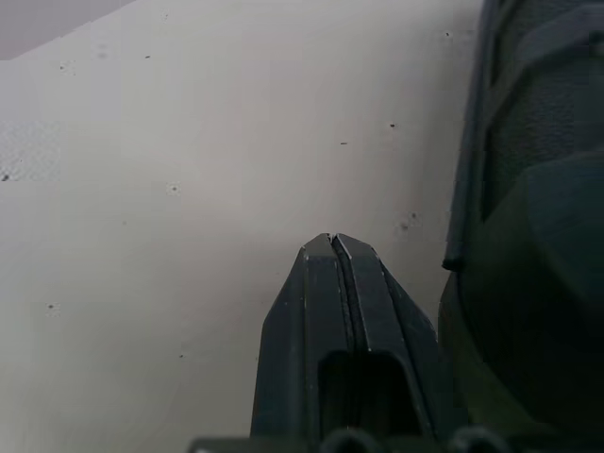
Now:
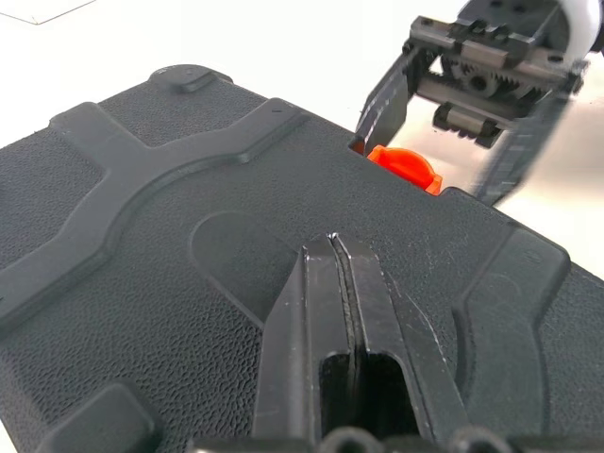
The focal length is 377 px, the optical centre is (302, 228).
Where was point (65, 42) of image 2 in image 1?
out of view
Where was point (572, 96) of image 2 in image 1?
out of view
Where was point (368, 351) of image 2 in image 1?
on the gripper
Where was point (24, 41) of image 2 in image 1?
out of view
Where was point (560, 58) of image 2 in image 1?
out of view
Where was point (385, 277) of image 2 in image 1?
on the gripper
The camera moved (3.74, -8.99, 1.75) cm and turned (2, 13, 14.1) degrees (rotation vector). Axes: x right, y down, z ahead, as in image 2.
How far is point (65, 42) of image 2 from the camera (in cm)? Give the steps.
In image 1: out of view, so can't triangulate
Estimated depth ≈ 29.8 cm
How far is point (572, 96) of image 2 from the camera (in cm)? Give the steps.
In image 1: out of view, so can't triangulate
Estimated depth ≈ 14.8 cm
